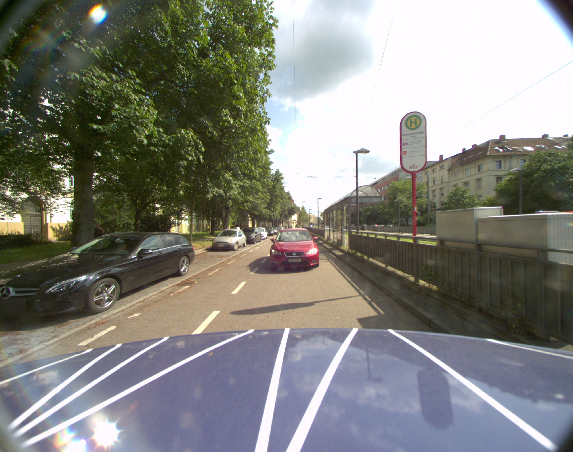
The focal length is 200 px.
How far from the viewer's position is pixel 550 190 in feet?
64.3

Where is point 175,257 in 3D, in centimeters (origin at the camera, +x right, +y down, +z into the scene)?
(-350, 92, 629)

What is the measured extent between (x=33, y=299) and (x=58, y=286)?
0.31 m

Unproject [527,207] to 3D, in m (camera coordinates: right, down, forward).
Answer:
(26.47, -2.33, 22.22)

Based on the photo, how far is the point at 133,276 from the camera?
460 cm

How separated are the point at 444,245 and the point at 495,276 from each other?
0.98 m

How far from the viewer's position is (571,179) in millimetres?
18702

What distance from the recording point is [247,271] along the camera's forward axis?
25.0 feet

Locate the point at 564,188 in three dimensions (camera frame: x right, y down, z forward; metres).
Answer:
(26.16, -3.77, 19.02)

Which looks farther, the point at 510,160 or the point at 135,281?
the point at 510,160

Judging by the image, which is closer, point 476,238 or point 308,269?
point 476,238

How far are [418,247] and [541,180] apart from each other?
27.9 metres

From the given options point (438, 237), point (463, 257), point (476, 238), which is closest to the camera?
point (476, 238)

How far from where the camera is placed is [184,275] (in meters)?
6.76

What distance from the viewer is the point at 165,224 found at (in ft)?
97.4

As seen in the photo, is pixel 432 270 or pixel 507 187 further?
pixel 507 187

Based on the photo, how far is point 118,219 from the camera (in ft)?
80.0

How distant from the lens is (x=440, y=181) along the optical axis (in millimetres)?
54832

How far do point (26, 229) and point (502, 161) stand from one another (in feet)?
245

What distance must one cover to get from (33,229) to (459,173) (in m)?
74.8

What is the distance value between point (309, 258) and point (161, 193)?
50.7 ft

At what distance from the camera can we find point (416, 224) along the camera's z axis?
4.55 m

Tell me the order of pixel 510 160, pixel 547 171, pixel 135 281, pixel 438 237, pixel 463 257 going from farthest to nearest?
pixel 510 160 → pixel 547 171 → pixel 135 281 → pixel 438 237 → pixel 463 257
